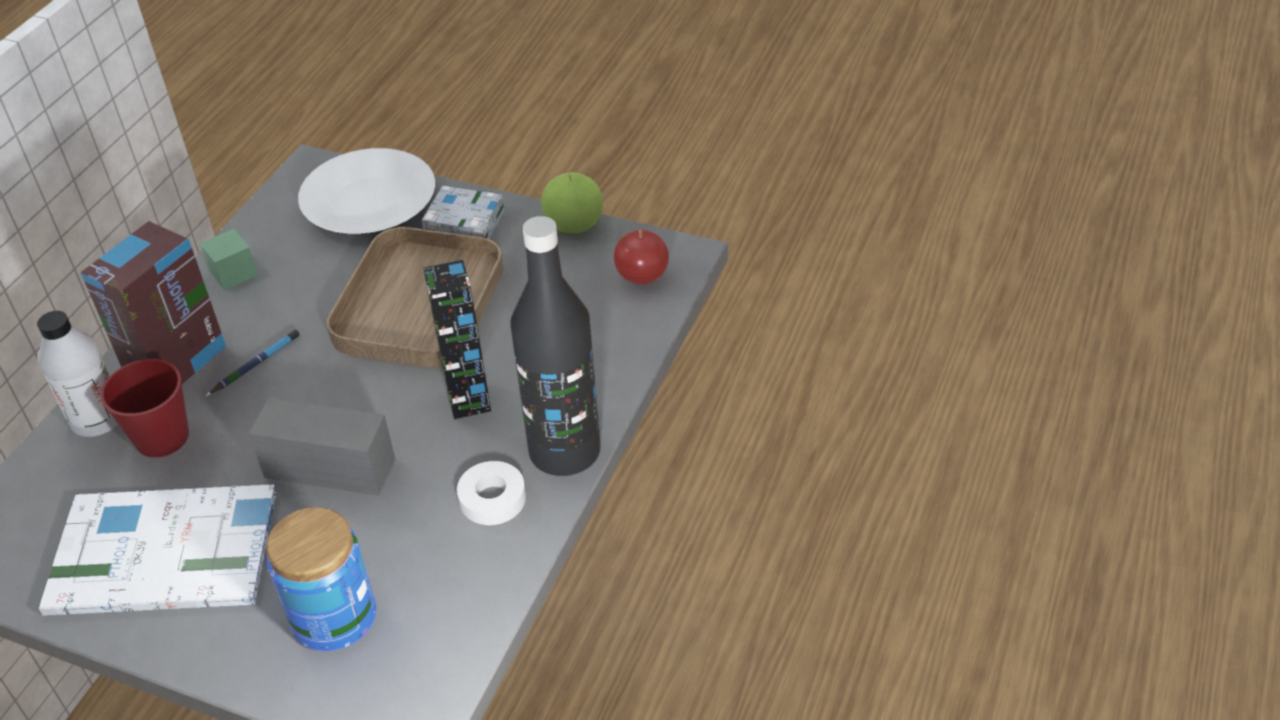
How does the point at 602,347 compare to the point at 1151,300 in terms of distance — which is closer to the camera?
the point at 602,347

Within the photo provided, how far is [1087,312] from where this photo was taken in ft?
8.382

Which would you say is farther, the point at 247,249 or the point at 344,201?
the point at 344,201

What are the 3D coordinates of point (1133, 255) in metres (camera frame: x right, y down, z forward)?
(0.949, -0.201, 2.661)

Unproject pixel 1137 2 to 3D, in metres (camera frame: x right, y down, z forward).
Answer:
(1.184, -0.851, 3.293)

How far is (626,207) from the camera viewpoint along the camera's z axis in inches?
110.98

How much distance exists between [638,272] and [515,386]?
0.201 m

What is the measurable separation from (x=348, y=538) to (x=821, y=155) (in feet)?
6.244

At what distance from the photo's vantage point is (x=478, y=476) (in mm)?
1404

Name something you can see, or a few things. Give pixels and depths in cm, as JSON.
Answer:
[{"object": "box", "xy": [155, 301], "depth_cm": 145.6}]

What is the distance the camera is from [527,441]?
56.14 inches

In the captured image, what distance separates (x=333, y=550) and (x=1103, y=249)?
1.907 metres

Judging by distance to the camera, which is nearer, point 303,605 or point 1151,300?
point 303,605

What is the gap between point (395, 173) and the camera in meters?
1.782

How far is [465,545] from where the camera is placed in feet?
4.486

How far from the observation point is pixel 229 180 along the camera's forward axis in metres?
2.930

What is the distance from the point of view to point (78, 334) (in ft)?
4.680

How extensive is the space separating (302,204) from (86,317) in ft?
1.234
